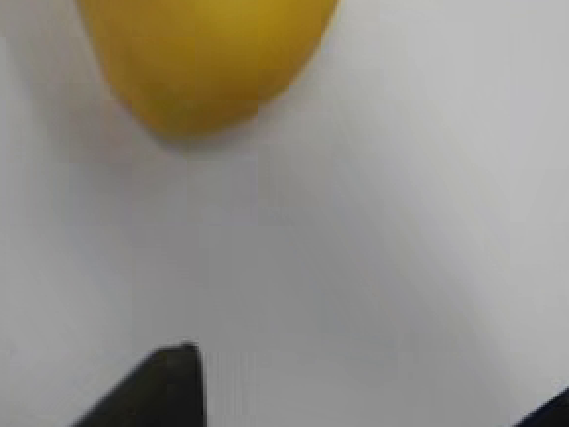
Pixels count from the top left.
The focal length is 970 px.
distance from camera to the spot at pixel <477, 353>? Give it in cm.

25.6 cm

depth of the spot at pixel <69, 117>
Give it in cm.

22.1 cm

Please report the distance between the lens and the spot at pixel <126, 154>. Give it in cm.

22.5 cm

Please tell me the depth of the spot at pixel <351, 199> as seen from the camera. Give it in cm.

24.1 cm

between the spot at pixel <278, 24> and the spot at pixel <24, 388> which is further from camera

the spot at pixel <24, 388>

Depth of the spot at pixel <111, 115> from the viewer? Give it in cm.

22.3 cm

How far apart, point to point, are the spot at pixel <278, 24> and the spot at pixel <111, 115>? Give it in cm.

5.6 cm

